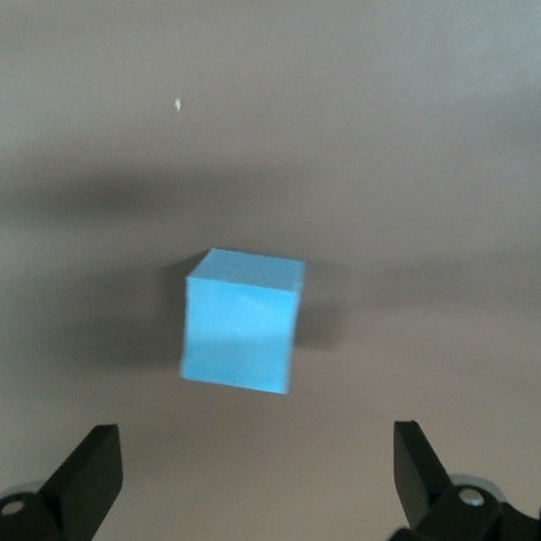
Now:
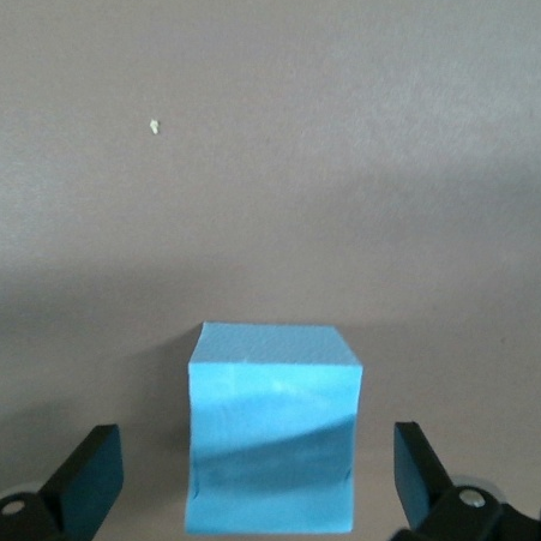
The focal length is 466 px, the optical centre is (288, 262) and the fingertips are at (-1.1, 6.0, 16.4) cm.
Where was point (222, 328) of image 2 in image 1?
[224, 253]
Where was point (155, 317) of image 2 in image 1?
[178, 241]
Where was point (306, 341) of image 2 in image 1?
[276, 269]
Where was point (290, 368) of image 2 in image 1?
[253, 288]
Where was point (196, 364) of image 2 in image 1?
[190, 276]
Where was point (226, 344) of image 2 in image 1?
[219, 266]
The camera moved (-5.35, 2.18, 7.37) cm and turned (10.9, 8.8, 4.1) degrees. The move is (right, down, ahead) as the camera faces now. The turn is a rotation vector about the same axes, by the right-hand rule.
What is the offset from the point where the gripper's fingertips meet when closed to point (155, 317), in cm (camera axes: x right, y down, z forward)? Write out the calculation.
In image 1: (178, 241)
Lens distortion: small
Corrected for the turn = (178, 241) rotated by (-10.9, -8.8, -4.1) degrees = (99, 343)
Parallax in x = 99 − 155 = -56 px
Pixels from centre = 99 − 288 = -189 px
Depth = (focal length × move right − pixels from centre × move ahead) / parallax = (466 × (-5.35) − (-189) × 7.37) / (-56) = (-2493.1 − (-1392.93)) / (-56) = -1100.17 / (-56) = 19.6 cm
Right of the camera = (x − centre x) × depth / focal length = (155 − 288) × 19.6 / 466 = -5.6 cm
Down from the camera = (y − centre y) × depth / focal length = (317 − 262) × 19.6 / 466 = 2.3 cm
From the fingertips = (right, down, depth) − fingertips = (-5.6, 2.3, 19.6) − (-1.1, 6.0, 16.4) = (-4.5, -3.7, 3.2) cm
Between the fingers? no
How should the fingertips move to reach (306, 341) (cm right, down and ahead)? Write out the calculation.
In image 1: (276, 269)
Lens distortion: small
Corrected for the turn = (276, 269) rotated by (-10.9, -8.8, -4.1) degrees = (206, 363)
Parallax in x = 206 − 306 = -100 px
Pixels from centre = 206 − 288 = -82 px
Depth = (focal length × move right − pixels from centre × move ahead) / parallax = (466 × (-5.35) − (-82) × 7.37) / (-100) = (-2493.1 − (-604.34)) / (-100) = -1888.76 / (-100) = 18.9 cm
Right of the camera = (x − centre x) × depth / focal length = (306 − 288) × 18.9 / 466 = 0.7 cm
Down from the camera = (y − centre y) × depth / focal length = (341 − 262) × 18.9 / 466 = 3.2 cm
From the fingertips = (right, down, depth) − fingertips = (0.7, 3.2, 18.9) − (-1.1, 6.0, 16.4) = (1.8, -2.8, 2.5) cm
Between the fingers? no
